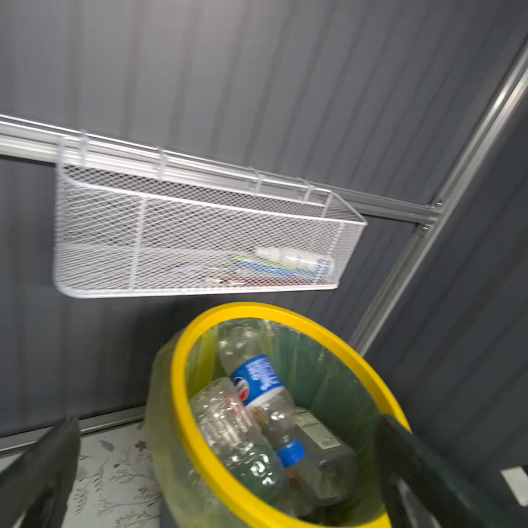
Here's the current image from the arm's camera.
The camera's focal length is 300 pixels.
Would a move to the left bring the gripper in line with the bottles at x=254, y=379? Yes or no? no
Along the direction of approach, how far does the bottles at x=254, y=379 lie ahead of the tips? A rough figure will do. The bottles at x=254, y=379 is 22 centimeters ahead.
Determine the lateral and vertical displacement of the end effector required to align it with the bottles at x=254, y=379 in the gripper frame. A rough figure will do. You'd move 4 centimeters right and 21 centimeters down.
